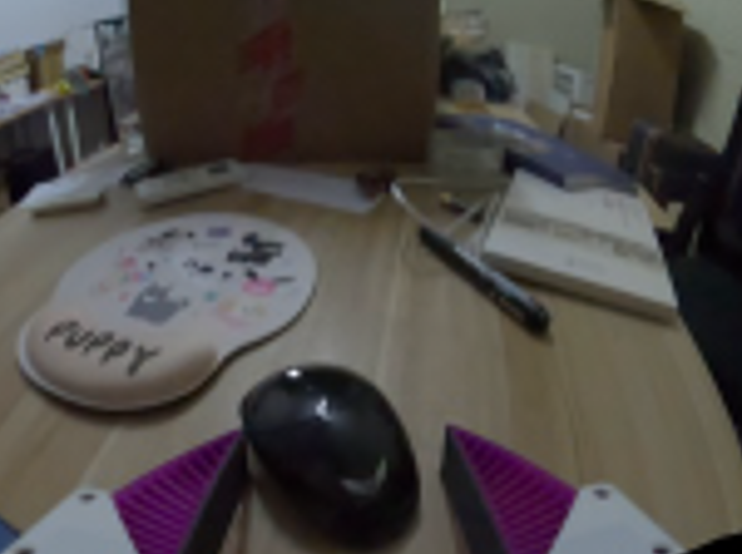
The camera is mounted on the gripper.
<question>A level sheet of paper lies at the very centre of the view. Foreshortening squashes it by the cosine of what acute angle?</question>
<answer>57 deg</answer>
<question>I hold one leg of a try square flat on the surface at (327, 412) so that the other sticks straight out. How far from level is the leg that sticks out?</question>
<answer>82 deg</answer>
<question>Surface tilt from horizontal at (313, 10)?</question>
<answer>90 deg</answer>
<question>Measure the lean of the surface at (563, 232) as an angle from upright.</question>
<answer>89 deg</answer>
